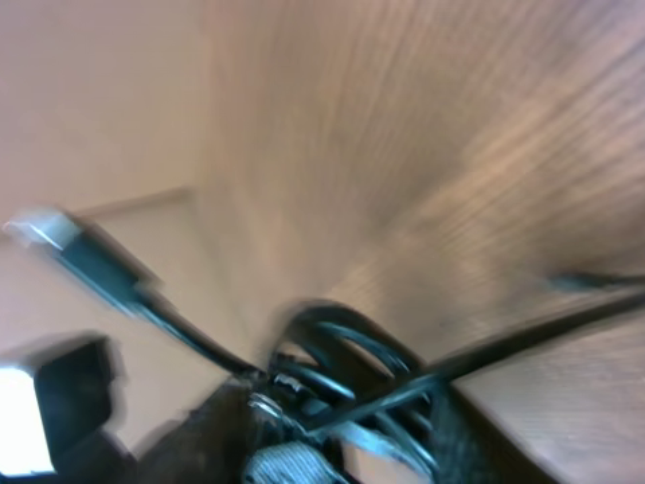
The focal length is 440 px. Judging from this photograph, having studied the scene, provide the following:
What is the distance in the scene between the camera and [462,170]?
0.235 meters

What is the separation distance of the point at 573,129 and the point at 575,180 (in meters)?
0.022

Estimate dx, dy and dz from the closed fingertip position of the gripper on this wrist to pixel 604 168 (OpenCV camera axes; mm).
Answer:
(107, -64, 72)

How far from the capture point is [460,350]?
0.954 feet

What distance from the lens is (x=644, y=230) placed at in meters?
0.161

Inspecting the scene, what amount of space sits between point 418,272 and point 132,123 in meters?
0.562

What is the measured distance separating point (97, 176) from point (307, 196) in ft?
1.714

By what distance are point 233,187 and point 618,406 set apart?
1.792 feet

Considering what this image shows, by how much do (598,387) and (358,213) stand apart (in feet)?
0.670

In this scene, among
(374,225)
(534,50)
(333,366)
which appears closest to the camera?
(333,366)

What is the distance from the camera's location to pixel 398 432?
0.348 ft

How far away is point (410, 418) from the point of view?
0.349ft

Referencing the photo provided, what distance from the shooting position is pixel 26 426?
0.547ft

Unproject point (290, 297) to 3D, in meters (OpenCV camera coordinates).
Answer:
(-0.041, 0.073, 0.580)

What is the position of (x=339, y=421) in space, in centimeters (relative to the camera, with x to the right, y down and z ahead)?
(0.5, 4.7, 11.5)

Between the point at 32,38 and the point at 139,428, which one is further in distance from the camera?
the point at 139,428

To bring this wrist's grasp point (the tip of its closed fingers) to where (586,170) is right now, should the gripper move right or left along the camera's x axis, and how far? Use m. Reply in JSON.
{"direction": "right", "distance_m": 0.104}

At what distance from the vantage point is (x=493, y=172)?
217mm

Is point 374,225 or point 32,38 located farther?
point 32,38

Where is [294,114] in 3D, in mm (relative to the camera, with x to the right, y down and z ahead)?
(-24, -113, 390)

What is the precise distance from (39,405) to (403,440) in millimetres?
138

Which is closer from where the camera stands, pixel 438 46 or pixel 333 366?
pixel 333 366

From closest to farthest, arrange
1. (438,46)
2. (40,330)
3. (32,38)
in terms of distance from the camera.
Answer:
(438,46), (32,38), (40,330)

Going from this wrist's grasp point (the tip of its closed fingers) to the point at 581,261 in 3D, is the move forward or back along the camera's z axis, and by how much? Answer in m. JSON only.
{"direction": "forward", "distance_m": 0.095}

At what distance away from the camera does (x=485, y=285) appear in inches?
9.79

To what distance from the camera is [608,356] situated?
7.59 inches

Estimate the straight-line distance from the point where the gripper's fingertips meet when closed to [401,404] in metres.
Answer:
0.019
